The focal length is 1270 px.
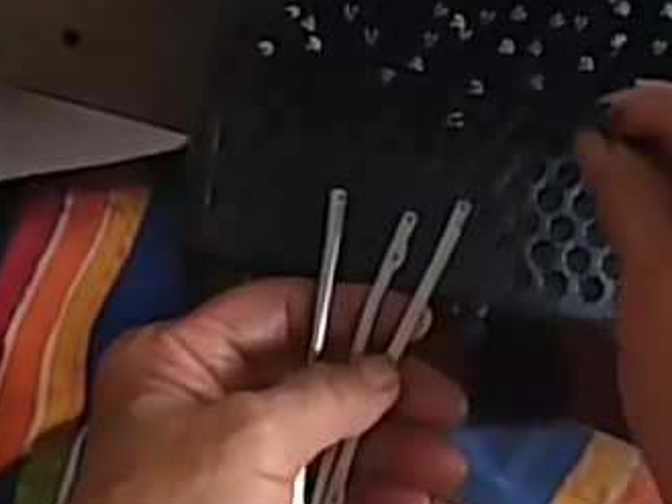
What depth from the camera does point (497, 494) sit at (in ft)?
1.49

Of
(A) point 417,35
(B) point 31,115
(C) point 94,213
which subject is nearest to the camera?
(A) point 417,35

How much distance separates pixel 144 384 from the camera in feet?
1.07

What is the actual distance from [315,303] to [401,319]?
25 millimetres

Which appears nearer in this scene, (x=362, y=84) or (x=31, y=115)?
(x=362, y=84)

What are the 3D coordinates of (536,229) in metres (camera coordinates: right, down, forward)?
(0.063, -0.007, 0.399)

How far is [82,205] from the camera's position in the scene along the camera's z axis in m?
0.57

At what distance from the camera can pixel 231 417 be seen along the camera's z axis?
0.31 meters

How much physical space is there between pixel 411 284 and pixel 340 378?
0.123ft

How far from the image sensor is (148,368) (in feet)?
1.09

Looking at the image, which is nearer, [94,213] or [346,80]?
[346,80]

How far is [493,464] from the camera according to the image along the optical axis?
18.02 inches

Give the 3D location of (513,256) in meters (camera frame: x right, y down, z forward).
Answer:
(0.056, 0.001, 0.400)

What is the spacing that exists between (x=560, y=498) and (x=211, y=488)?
195 mm

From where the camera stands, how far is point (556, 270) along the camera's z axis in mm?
400

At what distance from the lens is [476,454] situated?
45.8 centimetres

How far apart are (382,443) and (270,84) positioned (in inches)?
4.40

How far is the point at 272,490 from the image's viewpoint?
0.32 metres

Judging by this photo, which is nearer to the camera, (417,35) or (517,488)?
(417,35)

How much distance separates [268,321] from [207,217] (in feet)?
0.15

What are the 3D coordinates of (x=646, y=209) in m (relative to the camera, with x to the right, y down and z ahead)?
(0.081, -0.011, 0.329)

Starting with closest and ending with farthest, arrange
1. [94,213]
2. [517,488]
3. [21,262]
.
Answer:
[517,488]
[21,262]
[94,213]

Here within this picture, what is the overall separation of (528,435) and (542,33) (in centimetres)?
16.7
